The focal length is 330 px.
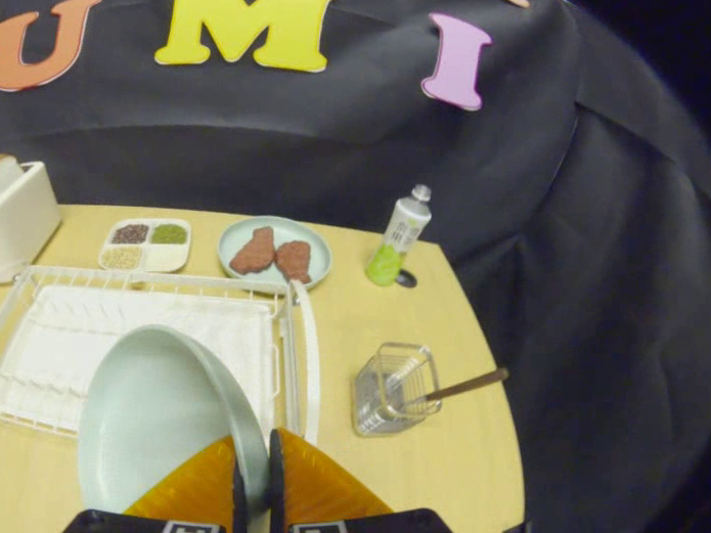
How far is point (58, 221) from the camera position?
44.7cm

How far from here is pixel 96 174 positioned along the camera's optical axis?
562 mm

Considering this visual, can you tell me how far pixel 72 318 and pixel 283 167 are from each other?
21.45 inches

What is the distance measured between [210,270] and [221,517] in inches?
19.48

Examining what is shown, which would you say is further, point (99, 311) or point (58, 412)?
point (99, 311)

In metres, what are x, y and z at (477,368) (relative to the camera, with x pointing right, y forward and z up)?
(0.219, 0.512, -0.186)

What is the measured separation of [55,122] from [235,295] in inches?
24.61

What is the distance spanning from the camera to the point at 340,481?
0.09 metres

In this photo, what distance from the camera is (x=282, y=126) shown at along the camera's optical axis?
624 mm

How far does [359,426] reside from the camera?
356 mm

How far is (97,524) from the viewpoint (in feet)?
0.12

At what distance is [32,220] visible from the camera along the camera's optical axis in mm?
345

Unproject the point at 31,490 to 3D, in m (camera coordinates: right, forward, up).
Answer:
(-0.322, 0.127, -0.274)

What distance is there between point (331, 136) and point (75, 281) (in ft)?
1.94

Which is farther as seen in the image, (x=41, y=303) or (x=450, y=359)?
(x=450, y=359)

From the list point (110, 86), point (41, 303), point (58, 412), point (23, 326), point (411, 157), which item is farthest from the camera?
point (411, 157)

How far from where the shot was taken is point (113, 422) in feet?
0.53

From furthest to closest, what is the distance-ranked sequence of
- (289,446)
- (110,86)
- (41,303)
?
(110,86) → (41,303) → (289,446)

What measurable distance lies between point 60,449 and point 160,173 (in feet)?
2.15

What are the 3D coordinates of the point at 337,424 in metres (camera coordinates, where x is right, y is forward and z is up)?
(-0.012, 0.366, -0.221)

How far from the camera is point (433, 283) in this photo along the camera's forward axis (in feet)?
2.19

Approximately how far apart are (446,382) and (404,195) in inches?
20.14

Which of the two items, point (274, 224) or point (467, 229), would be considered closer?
point (274, 224)
